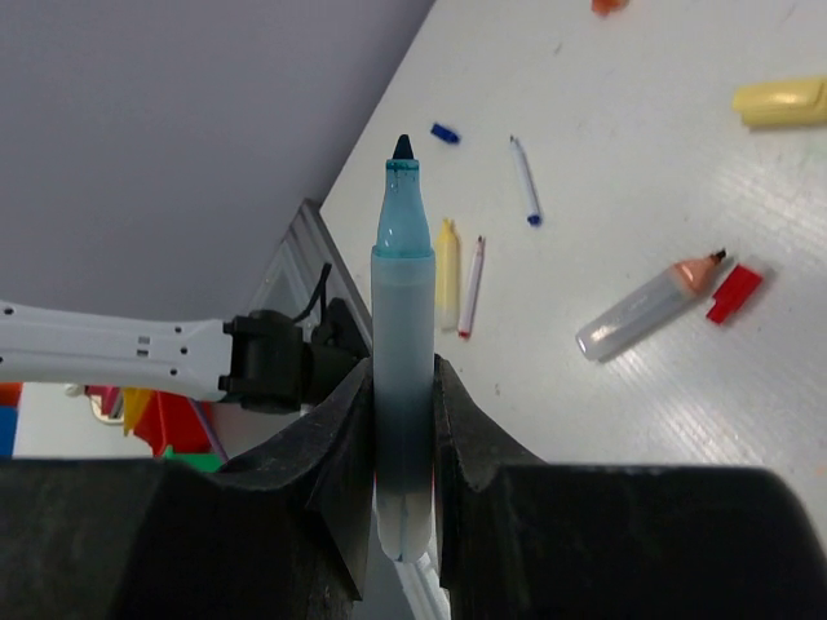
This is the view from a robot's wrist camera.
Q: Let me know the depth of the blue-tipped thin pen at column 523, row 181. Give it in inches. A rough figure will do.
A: About 16 in from the camera.
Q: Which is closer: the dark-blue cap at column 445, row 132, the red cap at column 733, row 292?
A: The red cap is the nearer one.
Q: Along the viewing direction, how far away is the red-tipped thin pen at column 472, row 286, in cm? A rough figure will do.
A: Looks like 44 cm.
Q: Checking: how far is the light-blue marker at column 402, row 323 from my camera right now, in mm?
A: I'd say 111 mm.
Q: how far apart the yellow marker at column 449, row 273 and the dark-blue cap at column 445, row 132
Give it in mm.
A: My estimate is 143 mm.
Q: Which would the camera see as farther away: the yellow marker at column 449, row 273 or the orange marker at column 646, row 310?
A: It would be the yellow marker.
